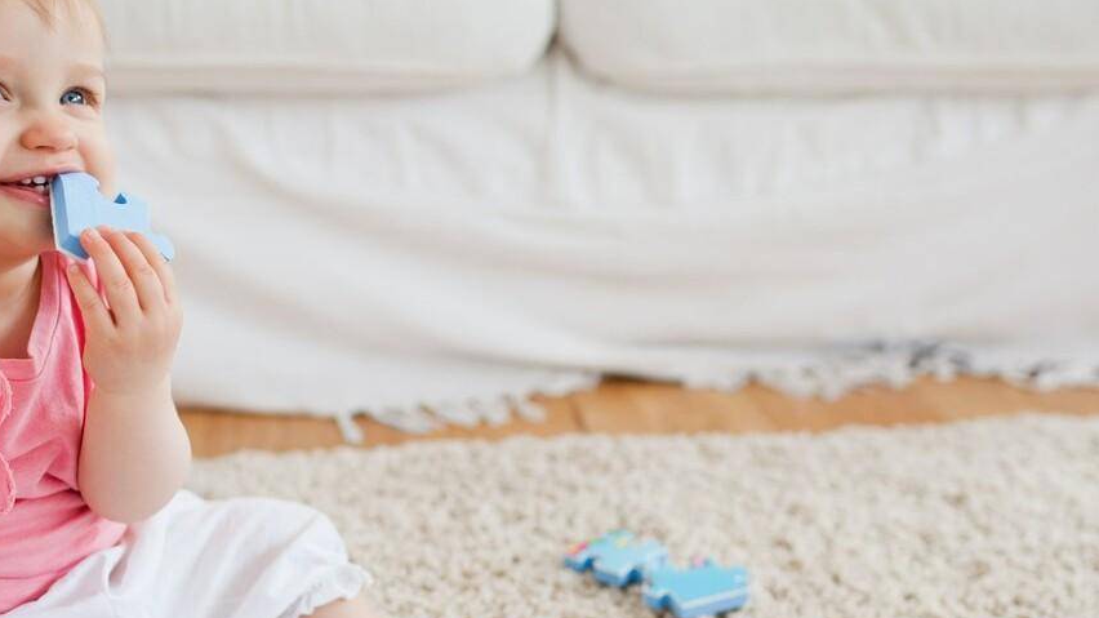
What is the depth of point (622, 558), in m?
1.249
